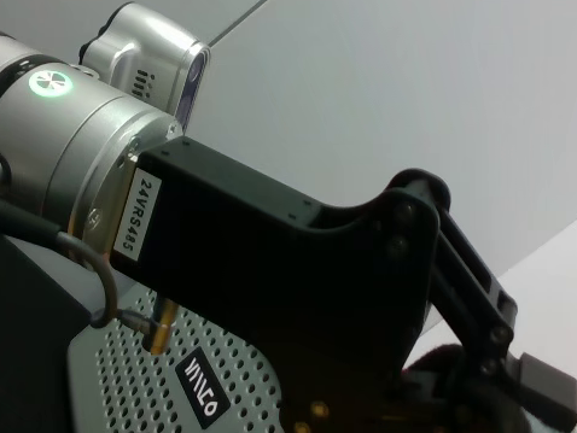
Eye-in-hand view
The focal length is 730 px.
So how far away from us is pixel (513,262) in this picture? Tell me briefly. Depth: 797 millimetres.
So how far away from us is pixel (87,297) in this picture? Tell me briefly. Depth: 687 millimetres.
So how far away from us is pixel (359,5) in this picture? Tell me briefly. Depth: 644 millimetres.
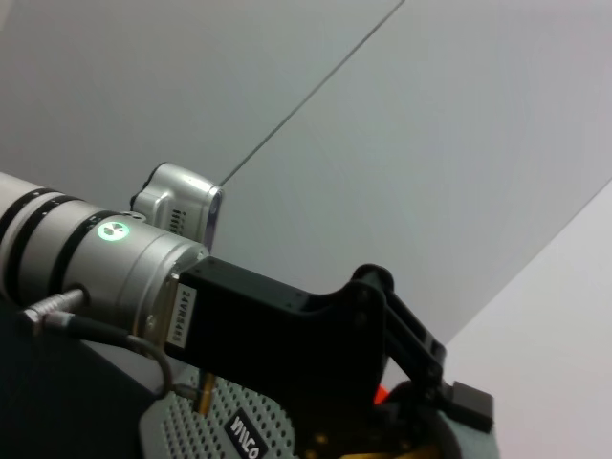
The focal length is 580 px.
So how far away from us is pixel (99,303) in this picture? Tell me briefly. Depth: 257 millimetres.
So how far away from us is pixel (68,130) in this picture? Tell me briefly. Depth: 609 millimetres.
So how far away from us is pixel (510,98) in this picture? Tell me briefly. Depth: 749 millimetres.
